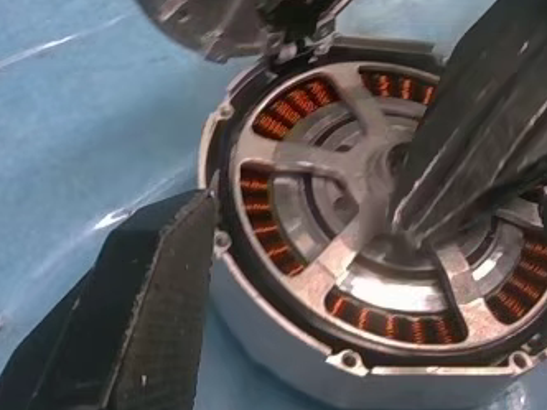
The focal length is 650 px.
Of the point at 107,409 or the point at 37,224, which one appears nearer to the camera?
the point at 107,409

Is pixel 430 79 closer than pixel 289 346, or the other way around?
pixel 289 346

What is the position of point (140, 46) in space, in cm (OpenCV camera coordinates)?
(-4.0, -4.8, 19.6)

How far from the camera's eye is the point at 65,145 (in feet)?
0.565

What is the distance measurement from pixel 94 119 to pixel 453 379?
0.114 meters

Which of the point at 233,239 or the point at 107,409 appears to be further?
the point at 233,239

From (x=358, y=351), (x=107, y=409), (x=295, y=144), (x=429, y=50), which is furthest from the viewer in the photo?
(x=429, y=50)

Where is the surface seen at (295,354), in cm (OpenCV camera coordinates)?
(0.5, 2.9, 12.8)

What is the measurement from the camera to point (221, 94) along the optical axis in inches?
7.33

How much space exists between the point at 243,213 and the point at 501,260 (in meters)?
0.054

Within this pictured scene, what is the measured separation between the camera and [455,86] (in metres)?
0.126

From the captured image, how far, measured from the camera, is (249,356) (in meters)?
0.143

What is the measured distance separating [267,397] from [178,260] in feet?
0.211

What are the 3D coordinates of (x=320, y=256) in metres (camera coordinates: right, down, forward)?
(0.010, 0.010, 0.130)

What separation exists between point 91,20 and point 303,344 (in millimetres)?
128

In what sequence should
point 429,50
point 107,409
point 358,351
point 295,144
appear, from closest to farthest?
1. point 107,409
2. point 358,351
3. point 295,144
4. point 429,50

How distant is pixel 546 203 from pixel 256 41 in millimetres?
77

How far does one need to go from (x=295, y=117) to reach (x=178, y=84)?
52 mm

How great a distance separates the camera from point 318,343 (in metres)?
0.121

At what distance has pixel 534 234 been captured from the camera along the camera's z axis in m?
0.135

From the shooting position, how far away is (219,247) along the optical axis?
0.128m

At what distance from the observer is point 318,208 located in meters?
0.137

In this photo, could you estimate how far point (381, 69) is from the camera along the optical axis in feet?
0.521
